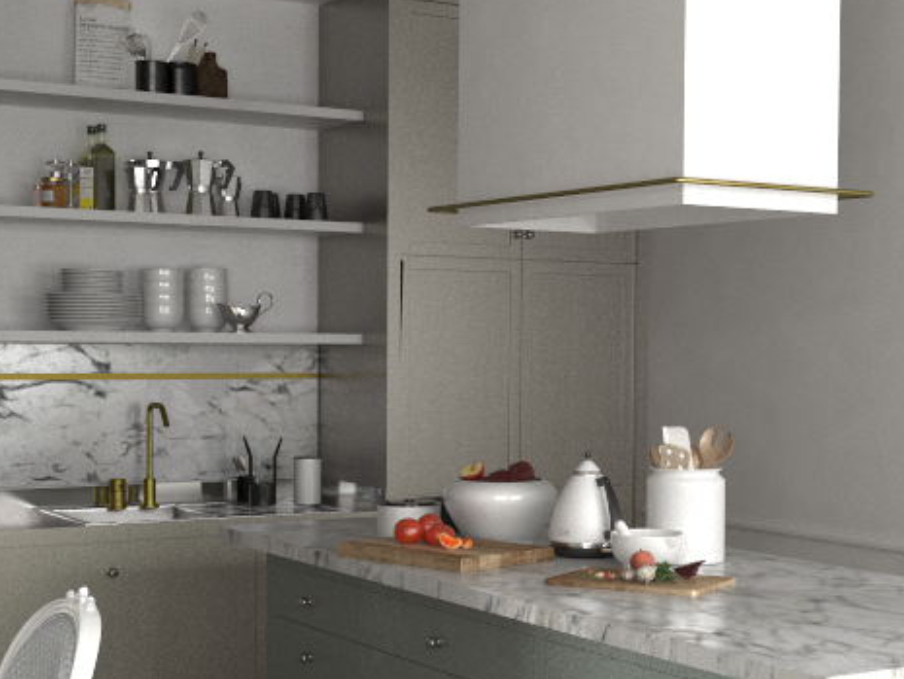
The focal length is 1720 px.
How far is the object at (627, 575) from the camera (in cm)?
345.3
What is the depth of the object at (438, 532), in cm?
384.7
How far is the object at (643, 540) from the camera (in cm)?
369.8
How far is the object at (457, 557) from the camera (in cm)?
385.4
